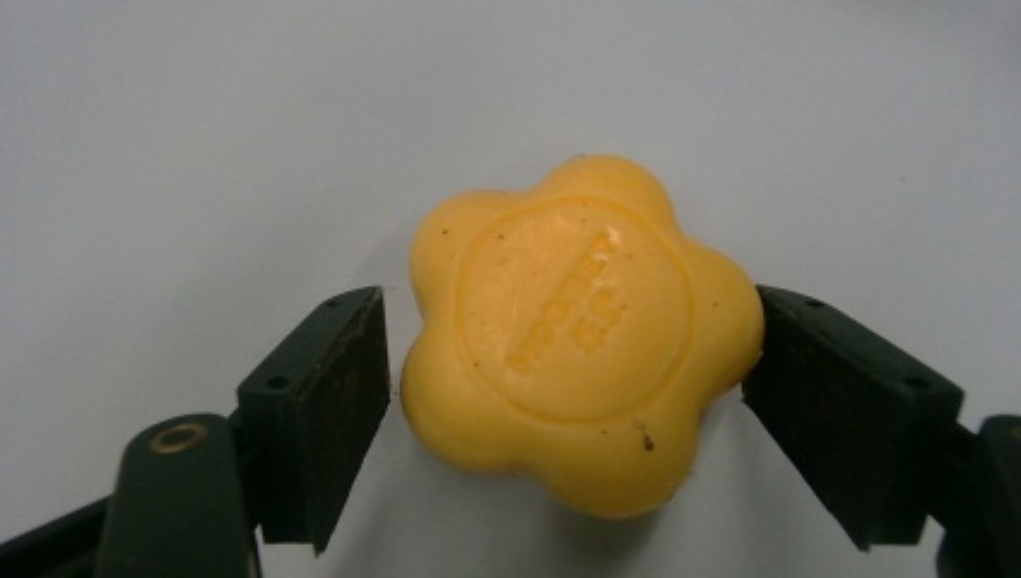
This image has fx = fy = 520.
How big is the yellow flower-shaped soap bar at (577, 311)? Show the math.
Real size ≈ 6.0 cm
Opposite edges: (480, 471), (656, 181)
Apparent size = sqrt((656 - 480)^2 + (471 - 181)^2) = 339 px
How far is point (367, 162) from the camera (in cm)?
13.5
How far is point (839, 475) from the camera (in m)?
0.073
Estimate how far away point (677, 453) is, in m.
0.081
